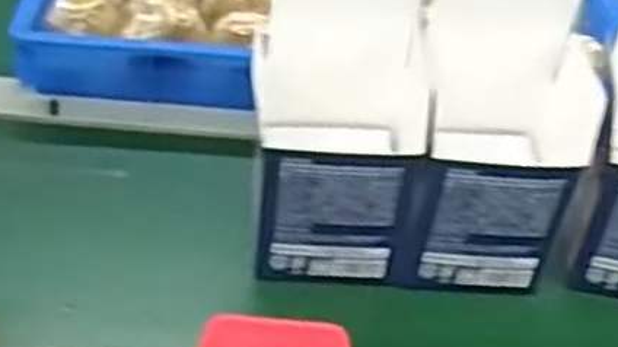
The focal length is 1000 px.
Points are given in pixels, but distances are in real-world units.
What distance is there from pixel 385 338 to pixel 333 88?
144 mm

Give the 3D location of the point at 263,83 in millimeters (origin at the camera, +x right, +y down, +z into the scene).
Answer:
(-25, -49, 548)

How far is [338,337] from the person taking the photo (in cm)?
38.7

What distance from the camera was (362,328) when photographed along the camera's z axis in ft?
1.831

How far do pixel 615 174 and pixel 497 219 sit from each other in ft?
0.212

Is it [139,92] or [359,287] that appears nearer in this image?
[359,287]

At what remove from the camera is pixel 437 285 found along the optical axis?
547 millimetres

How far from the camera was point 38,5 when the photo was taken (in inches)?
24.96

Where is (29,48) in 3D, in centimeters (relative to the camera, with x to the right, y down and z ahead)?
(-16.8, -7.5, 60.3)

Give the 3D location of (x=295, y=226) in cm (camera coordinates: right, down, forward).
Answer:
(-0.7, 2.8, 52.2)

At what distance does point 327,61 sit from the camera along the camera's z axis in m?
0.549

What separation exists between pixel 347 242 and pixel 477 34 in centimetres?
13.3

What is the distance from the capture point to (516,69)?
0.560m

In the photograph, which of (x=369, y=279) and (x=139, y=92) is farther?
(x=139, y=92)

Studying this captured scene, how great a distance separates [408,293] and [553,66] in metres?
0.149

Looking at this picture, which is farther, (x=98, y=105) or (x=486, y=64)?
(x=98, y=105)

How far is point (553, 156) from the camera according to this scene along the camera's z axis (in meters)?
0.584

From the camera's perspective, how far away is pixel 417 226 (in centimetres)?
52.4

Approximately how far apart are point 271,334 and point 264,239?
139 millimetres

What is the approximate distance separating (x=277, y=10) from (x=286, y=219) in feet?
0.360

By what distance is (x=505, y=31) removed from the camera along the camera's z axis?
54.6cm
